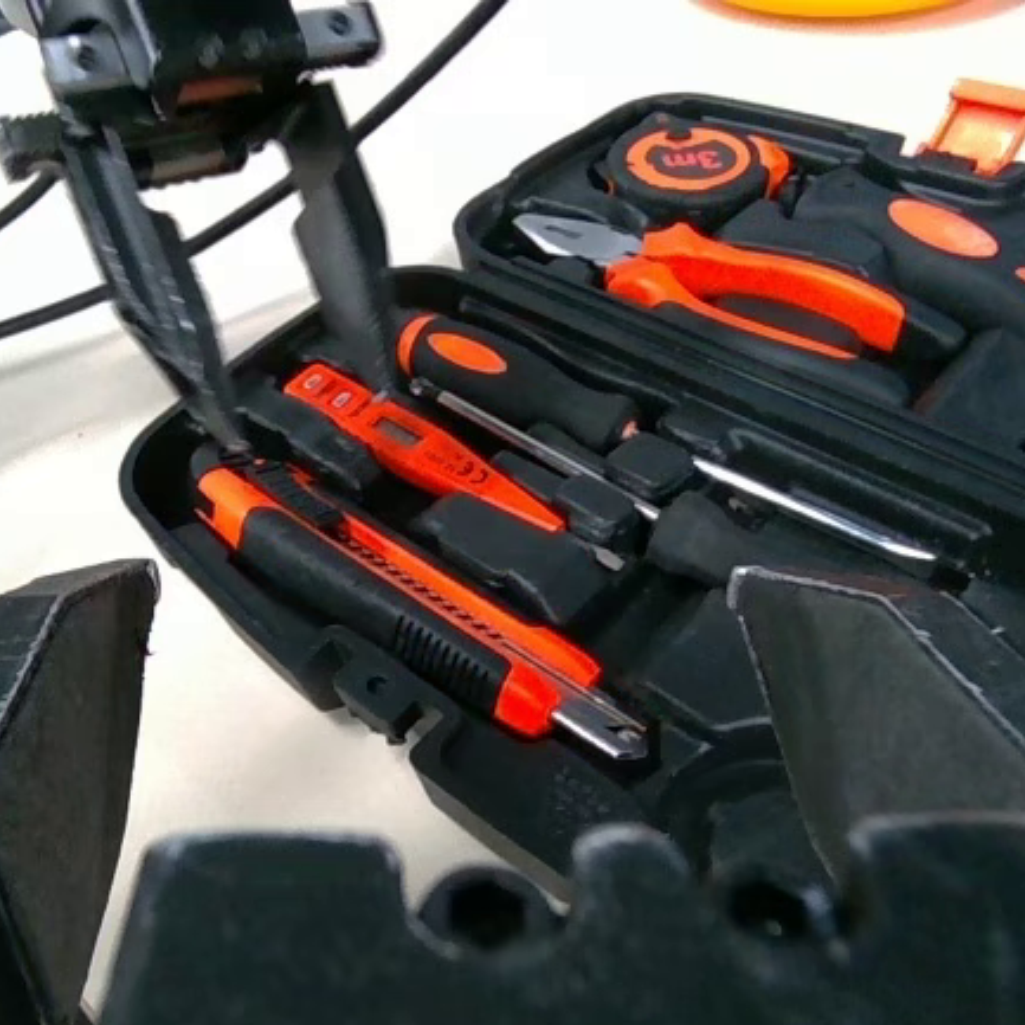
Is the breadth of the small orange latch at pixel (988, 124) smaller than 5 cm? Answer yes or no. yes
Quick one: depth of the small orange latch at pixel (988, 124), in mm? That's 313 mm.
